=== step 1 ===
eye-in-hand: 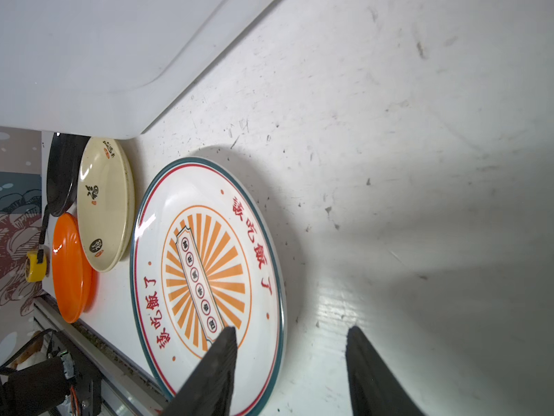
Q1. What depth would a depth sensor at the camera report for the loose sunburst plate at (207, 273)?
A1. approximately 183 millimeters

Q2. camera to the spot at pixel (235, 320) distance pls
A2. approximately 167 millimeters

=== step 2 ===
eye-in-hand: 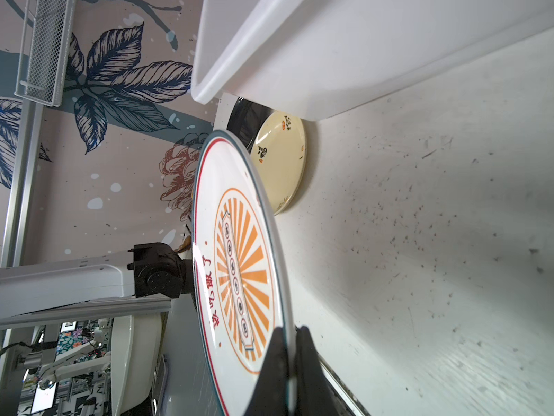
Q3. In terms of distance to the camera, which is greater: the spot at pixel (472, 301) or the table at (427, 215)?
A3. the table at (427, 215)

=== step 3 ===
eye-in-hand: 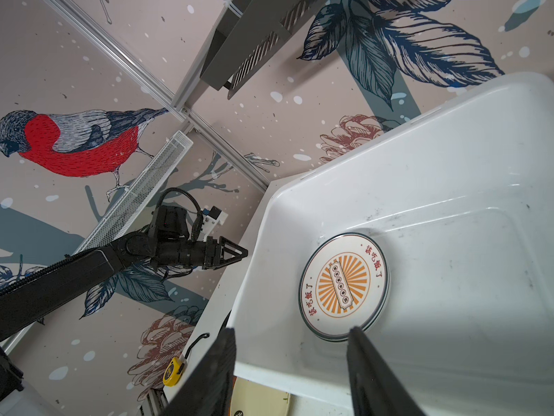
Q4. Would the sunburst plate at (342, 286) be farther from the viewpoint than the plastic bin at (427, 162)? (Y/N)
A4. Y

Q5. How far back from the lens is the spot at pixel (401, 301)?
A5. approximately 336 millimeters

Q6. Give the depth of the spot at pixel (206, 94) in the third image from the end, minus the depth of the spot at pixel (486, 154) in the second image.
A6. 43 millimeters

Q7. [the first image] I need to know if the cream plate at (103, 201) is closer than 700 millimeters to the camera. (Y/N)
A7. Y

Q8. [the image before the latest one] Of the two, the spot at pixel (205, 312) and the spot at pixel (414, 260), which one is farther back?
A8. the spot at pixel (205, 312)

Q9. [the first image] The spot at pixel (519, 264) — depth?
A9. approximately 80 millimeters

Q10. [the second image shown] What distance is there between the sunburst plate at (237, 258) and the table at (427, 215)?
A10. approximately 145 millimeters

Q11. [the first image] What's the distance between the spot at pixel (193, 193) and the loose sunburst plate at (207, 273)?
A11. approximately 60 millimeters

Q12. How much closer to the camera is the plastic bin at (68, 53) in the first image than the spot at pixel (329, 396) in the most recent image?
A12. 68 millimeters

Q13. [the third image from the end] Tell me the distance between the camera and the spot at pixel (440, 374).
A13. approximately 95 millimeters

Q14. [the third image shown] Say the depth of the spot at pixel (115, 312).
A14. approximately 700 millimeters

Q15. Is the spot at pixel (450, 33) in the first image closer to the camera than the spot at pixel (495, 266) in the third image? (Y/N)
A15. Y

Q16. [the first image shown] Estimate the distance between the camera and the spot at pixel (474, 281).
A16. approximately 88 millimeters

